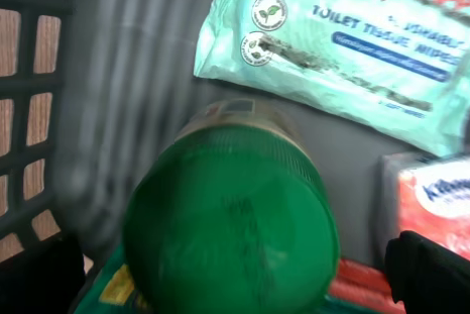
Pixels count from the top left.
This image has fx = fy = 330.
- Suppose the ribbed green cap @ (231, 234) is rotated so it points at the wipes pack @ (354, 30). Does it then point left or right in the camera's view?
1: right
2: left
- 1
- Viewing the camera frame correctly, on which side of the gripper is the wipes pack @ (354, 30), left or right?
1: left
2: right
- 2
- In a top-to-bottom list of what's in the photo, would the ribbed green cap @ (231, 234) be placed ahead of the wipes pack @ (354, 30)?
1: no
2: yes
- 1
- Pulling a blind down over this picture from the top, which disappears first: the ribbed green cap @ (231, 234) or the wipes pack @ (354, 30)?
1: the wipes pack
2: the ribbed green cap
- 1
